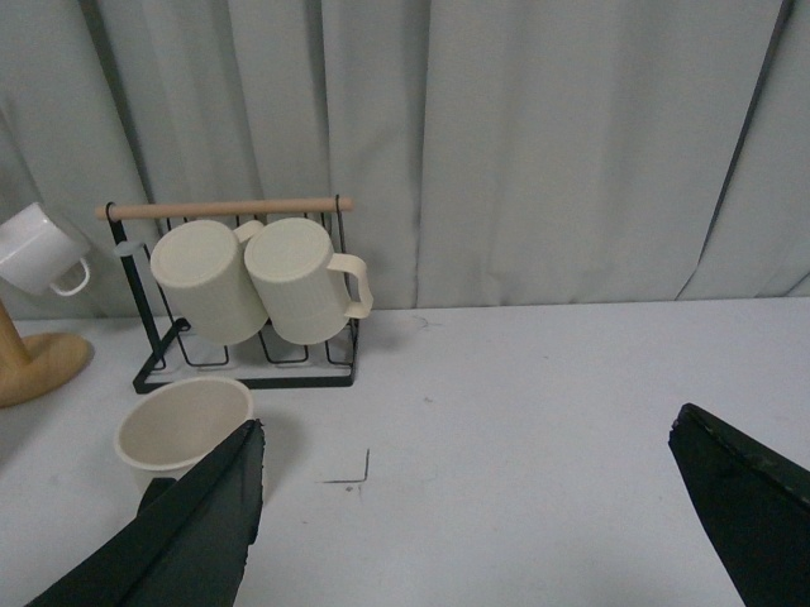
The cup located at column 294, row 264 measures 8.7 centimetres across.
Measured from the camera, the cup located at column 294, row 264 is 41.7 centimetres away.
